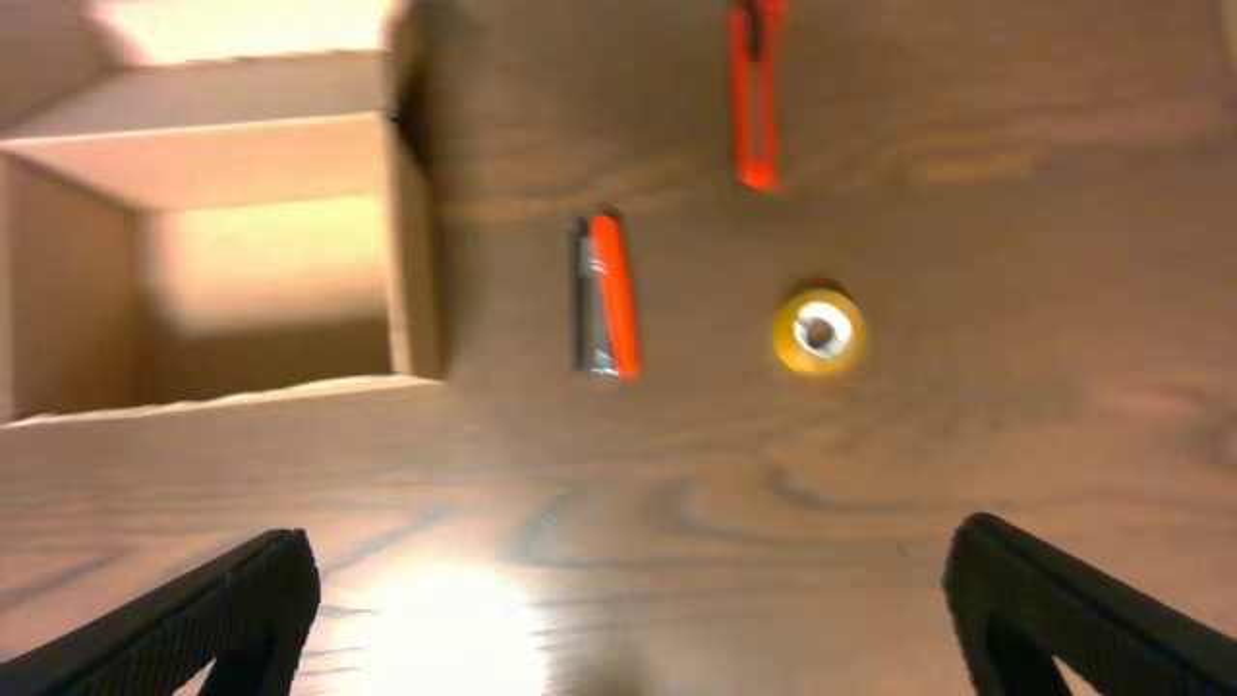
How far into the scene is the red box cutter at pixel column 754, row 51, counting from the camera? Approximately 43.7 cm
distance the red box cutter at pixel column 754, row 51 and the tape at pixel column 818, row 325 Approximately 19.7 cm
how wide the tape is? Approximately 6.1 cm
